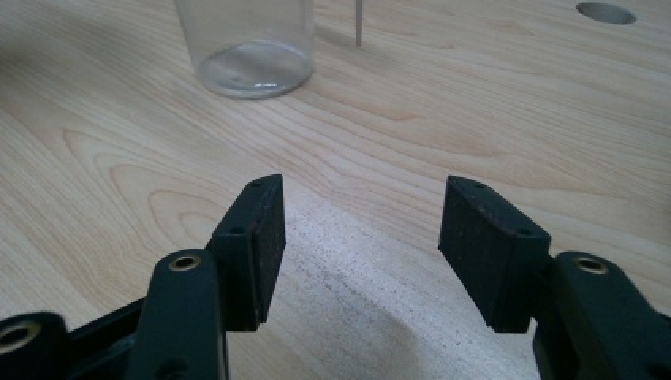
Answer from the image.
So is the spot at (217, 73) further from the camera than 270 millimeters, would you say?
no
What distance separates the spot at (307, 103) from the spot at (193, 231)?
Somewhere around 104 millimeters.
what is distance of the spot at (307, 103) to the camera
Looks like 209 millimeters.
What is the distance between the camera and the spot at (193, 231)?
The depth is 146 millimeters.
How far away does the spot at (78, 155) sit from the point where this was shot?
Depth: 175 millimeters.
